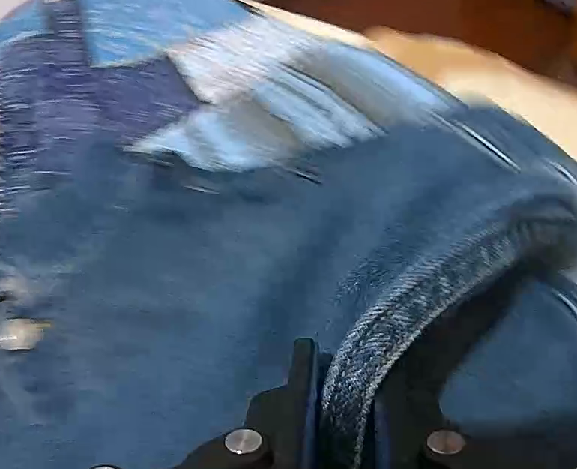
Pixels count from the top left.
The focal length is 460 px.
The point at (122,455) has a depth from the camera of 0.168 m.
Of the patterned blue cover at (102,54) and the point at (251,348), the camera is farther from the patterned blue cover at (102,54).
The range from the camera to the point at (262,431) is 0.083 m.
The distance between the lens and the point at (562,275) is 0.158 m.
A straight line from the point at (122,455) to the patterned blue cover at (102,54) would be 0.420 m long.
From the camera's viewpoint, the closer of the point at (10,54) and the point at (567,31) is the point at (10,54).
